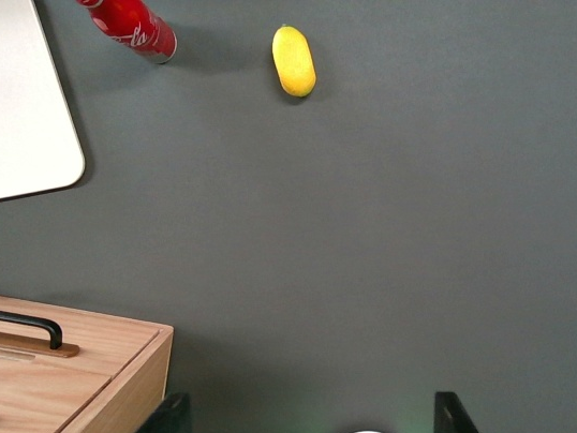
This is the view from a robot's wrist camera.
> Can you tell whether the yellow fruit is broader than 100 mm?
no
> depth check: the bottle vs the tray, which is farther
the tray
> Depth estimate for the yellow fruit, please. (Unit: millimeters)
around 504 mm
